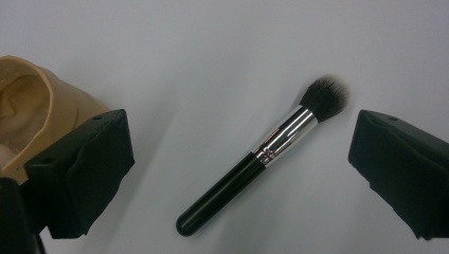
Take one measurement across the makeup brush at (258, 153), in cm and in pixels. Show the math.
Actual size ≈ 15.5 cm
Edges: (177, 222), (343, 83)
Size in pixels = sqrt((343 - 177)^2 + (222 - 83)^2) = 217 px
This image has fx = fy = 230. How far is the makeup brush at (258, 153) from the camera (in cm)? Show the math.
Distance = focal length * actual size / size in pixels = 230 * 15.5 / 217 = 16.4 cm
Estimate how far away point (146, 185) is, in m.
0.188
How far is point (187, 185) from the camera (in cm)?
18.4
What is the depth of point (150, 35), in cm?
21.8
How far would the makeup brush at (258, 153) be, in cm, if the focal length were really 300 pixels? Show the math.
Distance = focal length * actual size / size in pixels = 300 * 15.5 / 217 = 21.4 cm
